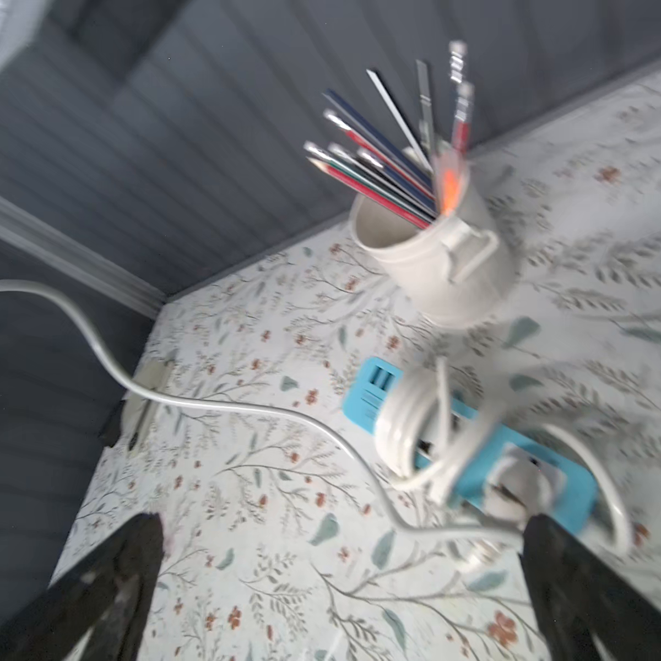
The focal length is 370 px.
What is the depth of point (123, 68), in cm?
42.3
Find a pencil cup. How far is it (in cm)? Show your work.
Location: (450, 265)
Edge pixels: (388, 273), (494, 222)
Size in pixels = sqrt((494 - 388)^2 + (273 - 222)^2) = 118 px
Physical size ≈ 8.2 cm
Distance from the camera = focal length * physical size / size in pixels = 370 * 8.2 / 118 = 25.7 cm
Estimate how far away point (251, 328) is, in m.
0.546
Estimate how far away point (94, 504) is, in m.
0.611
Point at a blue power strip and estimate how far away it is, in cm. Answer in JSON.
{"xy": [377, 375], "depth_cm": 27.7}
